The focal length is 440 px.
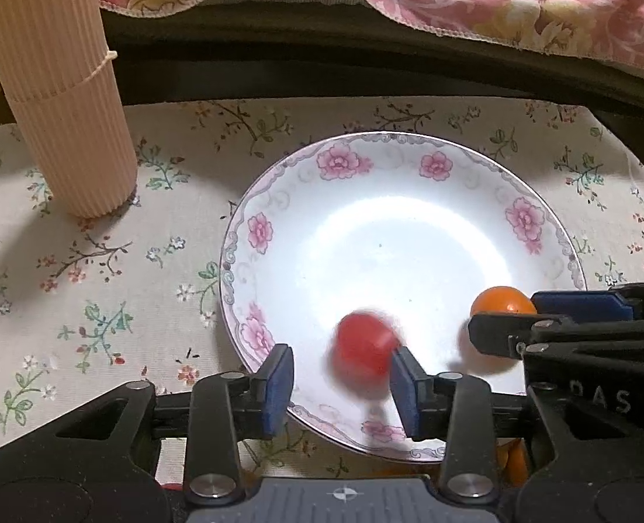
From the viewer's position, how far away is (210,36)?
0.26 m

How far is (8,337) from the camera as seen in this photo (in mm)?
194

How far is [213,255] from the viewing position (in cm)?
23.7

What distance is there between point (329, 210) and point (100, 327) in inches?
5.59

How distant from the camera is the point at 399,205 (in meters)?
0.25

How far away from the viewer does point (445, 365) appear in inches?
7.93

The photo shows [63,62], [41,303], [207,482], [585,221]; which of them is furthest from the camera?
[585,221]

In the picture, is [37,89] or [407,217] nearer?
[37,89]

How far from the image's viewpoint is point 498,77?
0.858 ft

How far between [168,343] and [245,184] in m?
0.11

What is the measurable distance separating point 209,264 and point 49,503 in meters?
0.19

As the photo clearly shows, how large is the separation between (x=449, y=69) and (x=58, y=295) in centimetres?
27.8

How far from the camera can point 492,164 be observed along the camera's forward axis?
9.45 inches

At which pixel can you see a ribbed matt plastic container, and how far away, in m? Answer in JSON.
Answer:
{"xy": [48, 59], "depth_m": 0.150}

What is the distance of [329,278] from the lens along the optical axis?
22.6 cm

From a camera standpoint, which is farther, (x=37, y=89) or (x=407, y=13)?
(x=407, y=13)

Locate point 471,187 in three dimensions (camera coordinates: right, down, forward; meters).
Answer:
(0.089, -0.045, 0.248)

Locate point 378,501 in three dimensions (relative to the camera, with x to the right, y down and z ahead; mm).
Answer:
(8, 36, 59)
